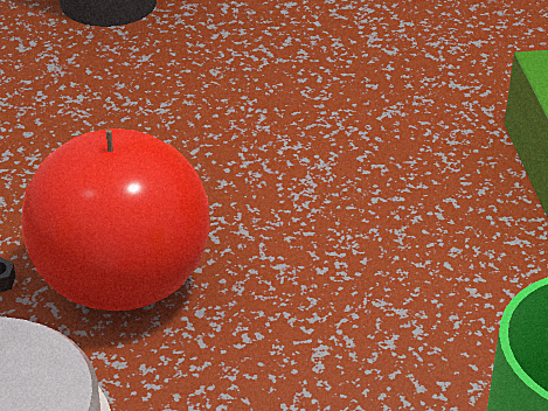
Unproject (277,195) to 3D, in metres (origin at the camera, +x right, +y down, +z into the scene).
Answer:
(0.002, -0.005, 0.690)

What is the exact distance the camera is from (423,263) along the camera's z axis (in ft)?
2.127

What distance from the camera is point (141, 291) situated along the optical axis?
58.7 centimetres

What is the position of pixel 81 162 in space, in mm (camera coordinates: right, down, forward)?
(-83, -18, 583)

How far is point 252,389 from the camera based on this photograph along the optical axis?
0.581 meters

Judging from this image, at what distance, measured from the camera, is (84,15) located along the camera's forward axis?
819 mm

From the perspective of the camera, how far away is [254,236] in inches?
26.14

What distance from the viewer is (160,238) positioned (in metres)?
0.577

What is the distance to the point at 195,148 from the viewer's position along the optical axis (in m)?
0.723

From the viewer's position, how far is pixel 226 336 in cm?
60.7

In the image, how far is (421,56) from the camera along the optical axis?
79.9 centimetres

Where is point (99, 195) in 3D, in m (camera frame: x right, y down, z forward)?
(-0.074, -0.004, 0.572)
